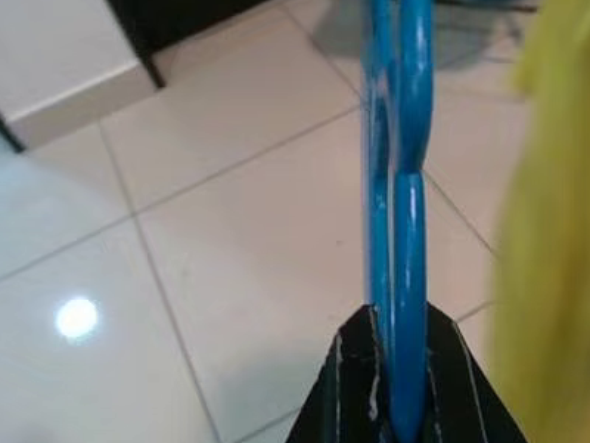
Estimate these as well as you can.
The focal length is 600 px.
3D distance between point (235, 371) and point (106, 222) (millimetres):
398
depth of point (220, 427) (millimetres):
866
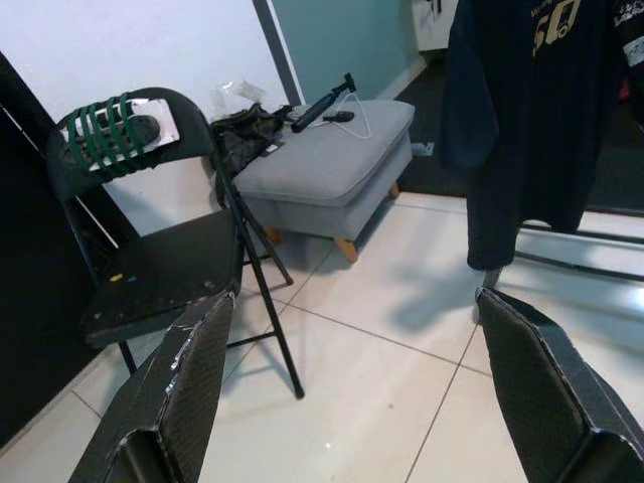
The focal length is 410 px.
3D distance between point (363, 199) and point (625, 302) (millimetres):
652
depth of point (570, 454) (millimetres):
69
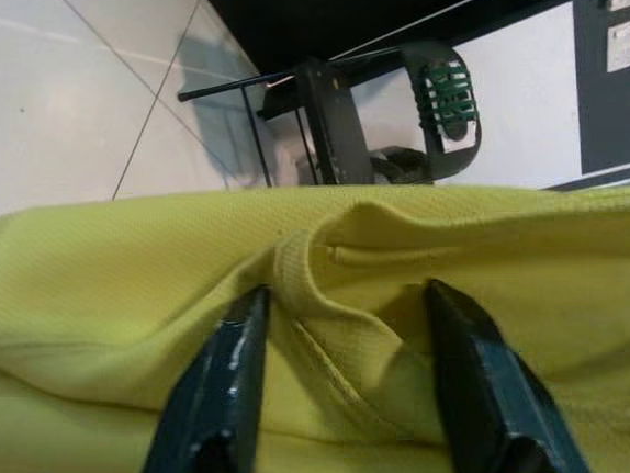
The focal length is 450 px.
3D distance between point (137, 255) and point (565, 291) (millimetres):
111
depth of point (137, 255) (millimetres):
125
